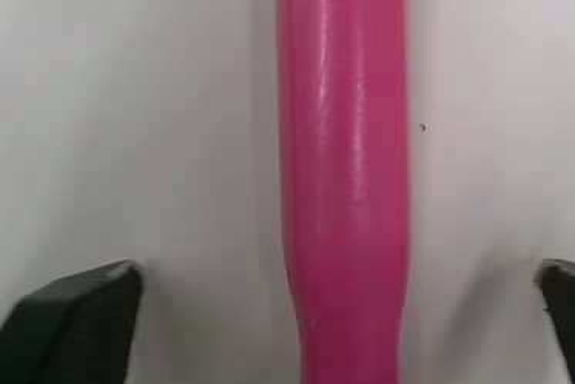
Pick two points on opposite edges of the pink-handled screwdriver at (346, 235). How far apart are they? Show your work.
True size: about 1.9 cm
Edges: (284, 237), (411, 234)
Apparent size = sqrt((411 - 284)^2 + (237 - 234)^2) = 127 px
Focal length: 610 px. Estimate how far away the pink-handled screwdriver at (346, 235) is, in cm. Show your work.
Distance = focal length * true size / apparent size = 610 * 1.9 / 127 = 9.1 cm
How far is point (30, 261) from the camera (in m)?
0.101
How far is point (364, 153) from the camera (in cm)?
8.8
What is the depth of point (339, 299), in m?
0.089
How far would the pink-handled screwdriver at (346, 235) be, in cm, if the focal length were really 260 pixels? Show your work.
Distance = focal length * true size / apparent size = 260 * 1.9 / 127 = 3.9 cm
